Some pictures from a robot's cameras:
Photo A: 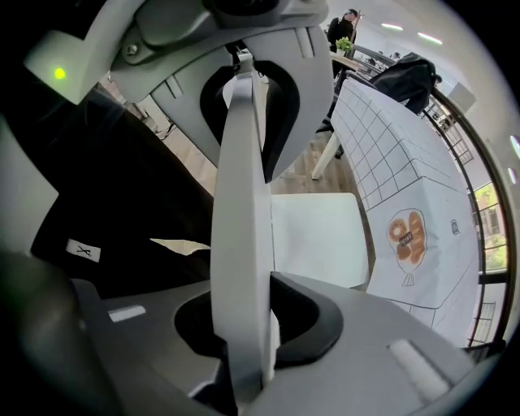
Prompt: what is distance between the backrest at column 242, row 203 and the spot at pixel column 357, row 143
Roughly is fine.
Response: The distance is about 56cm.

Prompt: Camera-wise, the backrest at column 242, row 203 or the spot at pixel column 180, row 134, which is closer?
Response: It's the backrest at column 242, row 203.

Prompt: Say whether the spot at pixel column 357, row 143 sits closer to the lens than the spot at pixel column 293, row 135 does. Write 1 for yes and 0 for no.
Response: 0

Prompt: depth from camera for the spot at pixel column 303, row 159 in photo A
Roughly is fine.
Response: It's 106cm away.

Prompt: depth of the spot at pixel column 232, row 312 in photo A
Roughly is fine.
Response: Looks like 4cm.

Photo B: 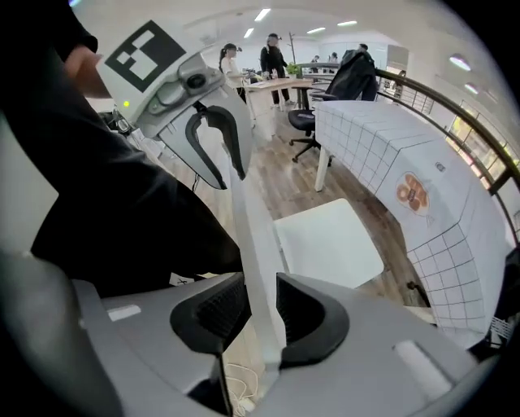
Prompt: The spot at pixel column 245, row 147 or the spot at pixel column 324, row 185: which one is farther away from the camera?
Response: It's the spot at pixel column 324, row 185.

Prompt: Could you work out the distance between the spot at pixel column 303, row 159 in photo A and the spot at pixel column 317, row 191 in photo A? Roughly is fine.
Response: Around 35cm, point to point.

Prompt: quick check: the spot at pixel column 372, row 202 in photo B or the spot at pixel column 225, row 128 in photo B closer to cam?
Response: The nearer one is the spot at pixel column 225, row 128 in photo B.

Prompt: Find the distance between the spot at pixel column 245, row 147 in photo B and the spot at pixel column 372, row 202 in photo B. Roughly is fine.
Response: About 137cm.

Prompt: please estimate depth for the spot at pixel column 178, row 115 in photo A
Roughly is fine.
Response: Its depth is about 5cm.

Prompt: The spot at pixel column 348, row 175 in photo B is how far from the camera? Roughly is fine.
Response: Close to 114cm.

